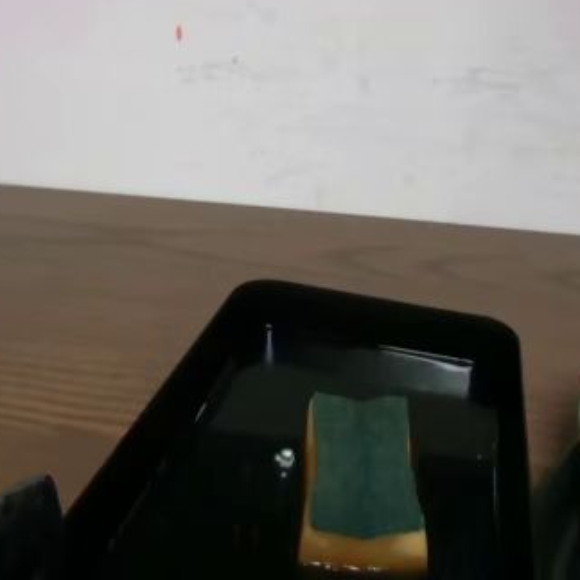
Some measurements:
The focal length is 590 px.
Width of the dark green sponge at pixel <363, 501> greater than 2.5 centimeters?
yes
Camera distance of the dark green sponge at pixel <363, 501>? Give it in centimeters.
The camera is separated from the dark green sponge at pixel <363, 501> by 26.0 centimeters.
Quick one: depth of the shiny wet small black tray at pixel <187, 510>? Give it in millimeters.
The shiny wet small black tray at pixel <187, 510> appears at a camera distance of 283 millimeters.
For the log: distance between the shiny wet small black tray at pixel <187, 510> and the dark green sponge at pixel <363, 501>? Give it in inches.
The real-world distance between the shiny wet small black tray at pixel <187, 510> and the dark green sponge at pixel <363, 501> is approximately 3.5 inches.
